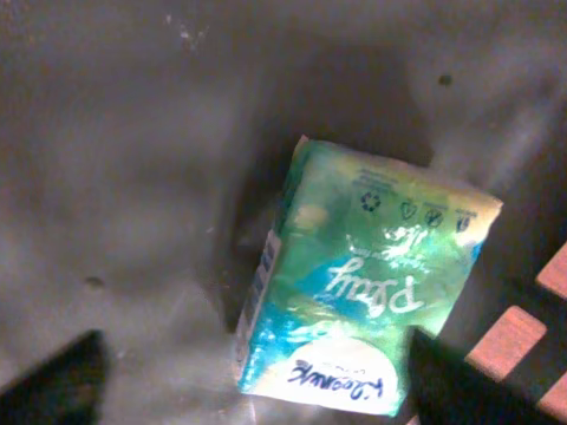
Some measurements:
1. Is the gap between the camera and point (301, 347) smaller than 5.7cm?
No
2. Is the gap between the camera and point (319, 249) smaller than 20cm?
Yes
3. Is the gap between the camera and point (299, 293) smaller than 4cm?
No
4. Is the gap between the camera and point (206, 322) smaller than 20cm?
Yes
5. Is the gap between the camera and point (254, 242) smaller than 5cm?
No
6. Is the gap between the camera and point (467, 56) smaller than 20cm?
Yes
